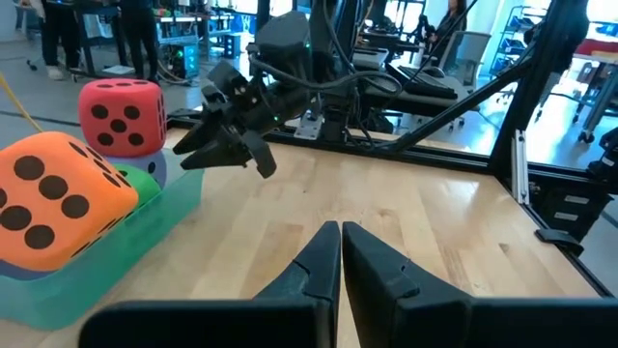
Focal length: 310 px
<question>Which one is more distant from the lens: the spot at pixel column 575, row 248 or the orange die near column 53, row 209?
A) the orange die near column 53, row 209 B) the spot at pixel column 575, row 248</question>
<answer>B) the spot at pixel column 575, row 248</answer>
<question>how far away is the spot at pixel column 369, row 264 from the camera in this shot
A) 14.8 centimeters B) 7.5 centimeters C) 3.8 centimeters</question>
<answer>B) 7.5 centimeters</answer>
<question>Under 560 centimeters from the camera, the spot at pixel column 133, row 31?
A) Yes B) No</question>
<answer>A) Yes</answer>
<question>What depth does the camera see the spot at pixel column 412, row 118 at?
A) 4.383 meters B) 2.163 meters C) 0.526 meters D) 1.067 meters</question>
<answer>D) 1.067 meters</answer>
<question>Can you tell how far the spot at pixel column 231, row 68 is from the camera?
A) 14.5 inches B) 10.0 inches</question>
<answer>A) 14.5 inches</answer>
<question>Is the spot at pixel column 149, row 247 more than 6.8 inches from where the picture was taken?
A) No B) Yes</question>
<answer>B) Yes</answer>
